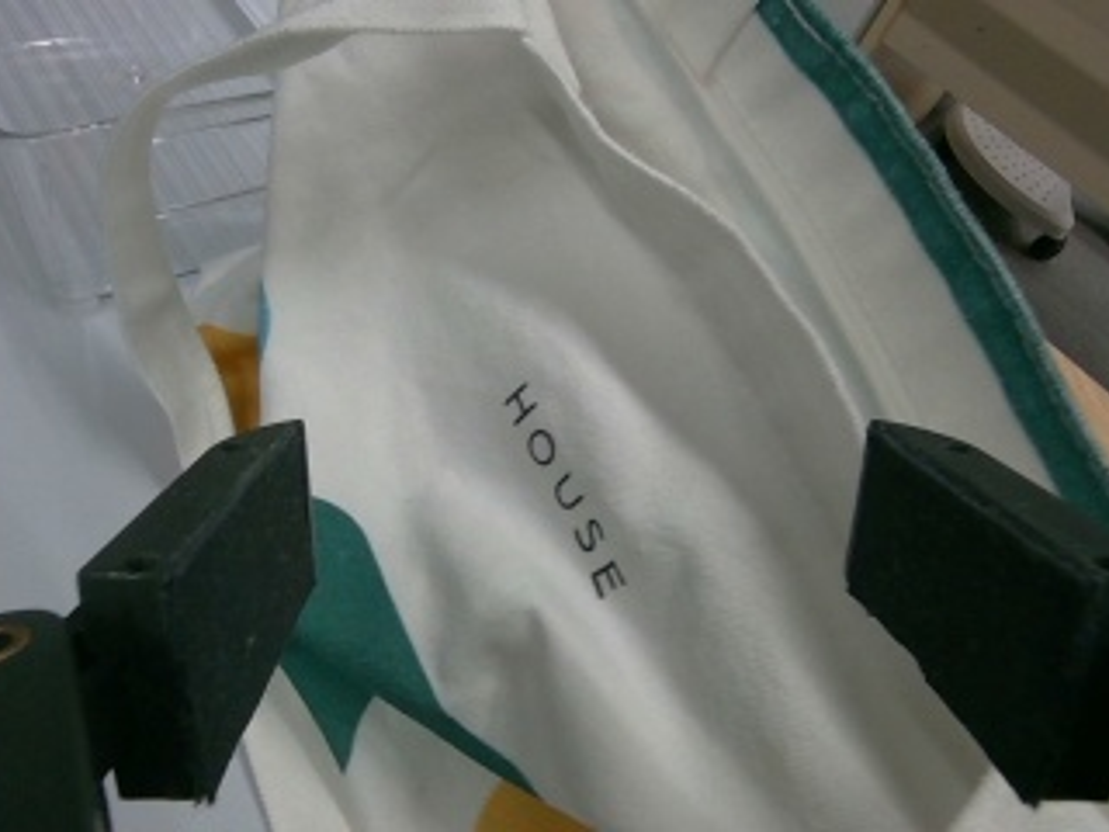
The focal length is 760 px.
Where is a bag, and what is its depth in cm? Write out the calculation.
Pixel: (625, 268)
Edge pixels: (171, 414), (1072, 414)
Apparent span = 1072 - 171 = 901 px
True span ~ 21.2 cm
Depth = focal length * true span / apparent span = 760 * 21.2 / 901 = 17.9 cm
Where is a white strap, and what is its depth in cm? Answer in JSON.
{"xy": [161, 324], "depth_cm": 21.2}
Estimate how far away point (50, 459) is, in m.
0.245
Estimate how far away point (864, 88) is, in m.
0.141
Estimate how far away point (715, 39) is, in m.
0.160
